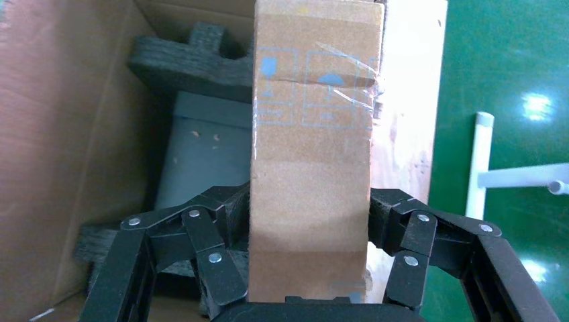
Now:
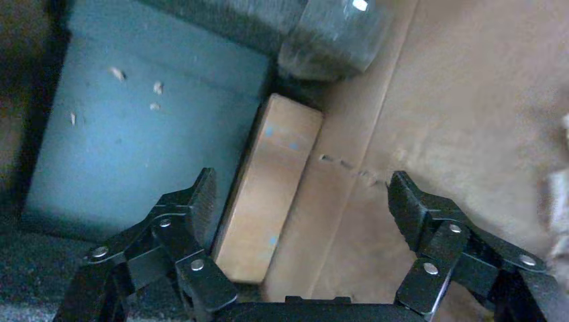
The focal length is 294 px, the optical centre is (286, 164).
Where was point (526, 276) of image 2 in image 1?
on the gripper
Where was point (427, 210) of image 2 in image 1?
on the gripper
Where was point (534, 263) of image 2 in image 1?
on the gripper
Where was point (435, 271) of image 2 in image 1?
on the gripper
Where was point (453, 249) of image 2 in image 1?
on the gripper
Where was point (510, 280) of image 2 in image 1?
on the gripper
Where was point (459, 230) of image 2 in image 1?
on the gripper
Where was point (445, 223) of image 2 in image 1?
on the gripper
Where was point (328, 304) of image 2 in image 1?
on the gripper
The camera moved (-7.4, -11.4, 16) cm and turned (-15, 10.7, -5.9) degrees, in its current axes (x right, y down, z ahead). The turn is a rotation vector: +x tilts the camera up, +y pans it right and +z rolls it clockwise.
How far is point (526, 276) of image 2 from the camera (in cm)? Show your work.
Match in image 1: it moves with the camera, so can't triangulate
Estimated depth ≈ 8.3 cm
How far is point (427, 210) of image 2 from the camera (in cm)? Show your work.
Match in image 1: it moves with the camera, so can't triangulate
Estimated depth ≈ 11.4 cm
